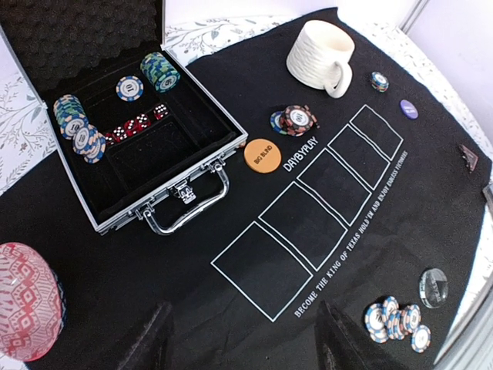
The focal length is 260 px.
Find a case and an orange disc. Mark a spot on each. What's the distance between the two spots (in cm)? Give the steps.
Case: pixel (89, 44), depth ≈ 27.1 cm
Orange disc: pixel (263, 153), depth ≈ 33.9 cm
Offset in the image plane ≈ 26.9 cm
Depth offset = 33.9 - 27.1 = 6.8 cm
Total distance = sqrt(offset in the image plane^2 + depth offset^2) = sqrt(26.9^2 + 6.8^2) = 27.7 cm
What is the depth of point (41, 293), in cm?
21.0
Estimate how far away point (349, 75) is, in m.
0.35
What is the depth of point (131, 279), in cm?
24.7
